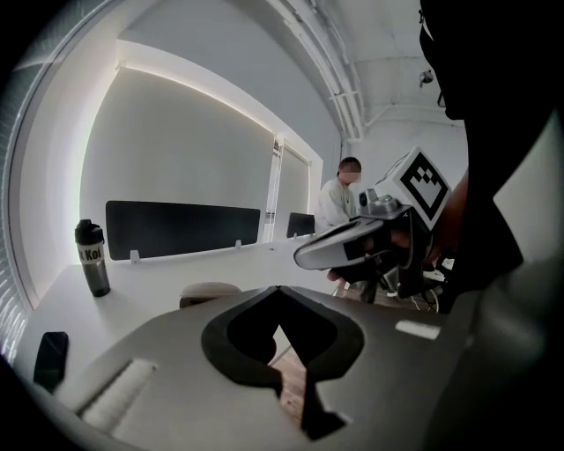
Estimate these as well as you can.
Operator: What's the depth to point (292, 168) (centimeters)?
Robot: Maybe 160.2 cm.
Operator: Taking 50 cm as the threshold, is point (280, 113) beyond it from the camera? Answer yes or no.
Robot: yes
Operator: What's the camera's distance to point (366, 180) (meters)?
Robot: It's roughly 2.921 m from the lens.
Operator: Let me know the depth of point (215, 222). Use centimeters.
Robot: Depth: 66.4 cm.
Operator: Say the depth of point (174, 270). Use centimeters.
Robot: About 43.3 cm from the camera.
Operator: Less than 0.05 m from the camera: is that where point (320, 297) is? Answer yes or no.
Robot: no
